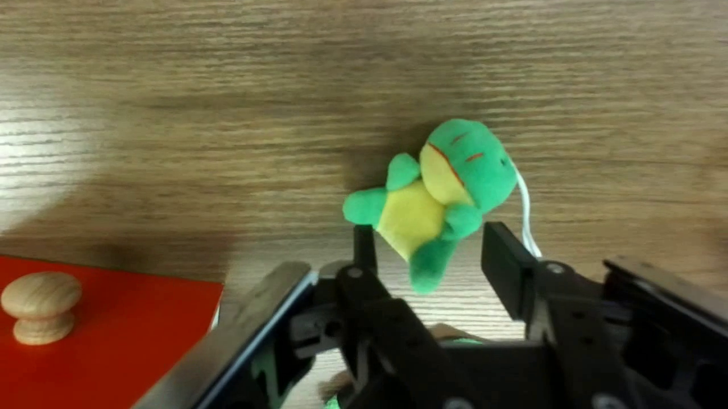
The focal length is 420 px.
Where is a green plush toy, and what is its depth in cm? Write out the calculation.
Position in the image: (425, 211)
Endpoints: (389, 244), (498, 139)
Span in pixels = sqrt((498 - 389)^2 + (244 - 139)^2) = 151 px
Physical span: about 5.7 cm
Distance = focal length * physical span / span in pixels = 420 * 5.7 / 151 = 15.9 cm
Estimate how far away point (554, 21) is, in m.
0.16
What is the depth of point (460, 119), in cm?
17.7
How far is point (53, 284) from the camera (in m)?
0.15
